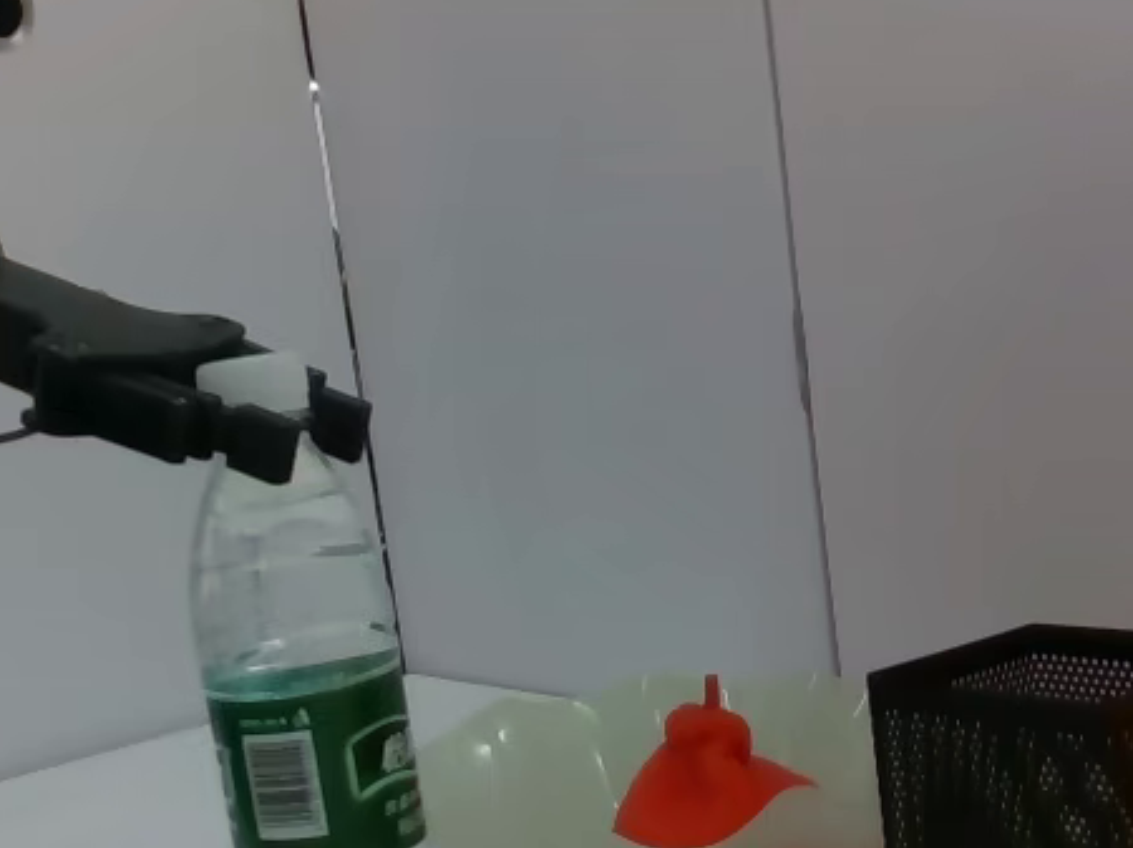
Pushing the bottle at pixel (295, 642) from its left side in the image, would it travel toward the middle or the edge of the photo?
The middle.
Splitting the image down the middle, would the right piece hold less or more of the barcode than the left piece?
Less.
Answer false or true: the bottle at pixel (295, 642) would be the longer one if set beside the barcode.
True.
